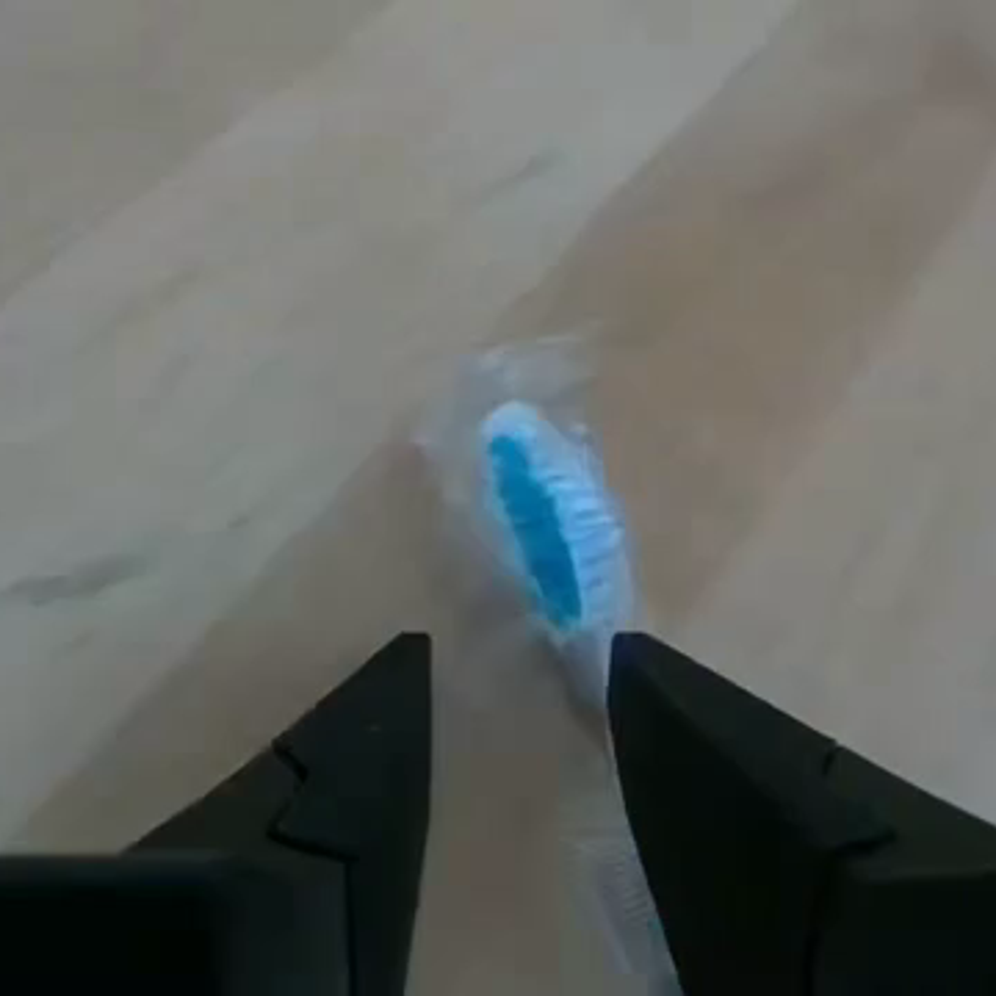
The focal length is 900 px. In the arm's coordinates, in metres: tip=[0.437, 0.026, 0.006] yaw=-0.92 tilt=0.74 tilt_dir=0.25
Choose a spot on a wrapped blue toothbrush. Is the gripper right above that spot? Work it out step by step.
Wrapped blue toothbrush: at (540, 527)
Going straight down, the gripper lands at: (490, 671)
Error right in the picture ~ 0.005 m
Error up in the picture ~ 0.019 m
Picture right, in the arm's axes = (cos(yaw), sin(yaw)) = (cos(-0.92), sin(-0.92)) = (0.606, -0.796)
Picture up, in the arm's axes = (-sin(yaw), cos(yaw)) = (0.796, 0.606)
Move = error right * picture right + error up * picture up = 0.005 * (0.606, -0.796) + 0.019 * (0.796, 0.606) = (0.018, 0.008) m
Goal = tip + move = (0.437, 0.026) + (0.018, 0.008) = (0.455, 0.034) m
Distance to move = sqrt(0.018**2 + 0.008**2) = 0.01970 m
Lined up (within 0.02 m)? 0.01970 < 0.02, so yes
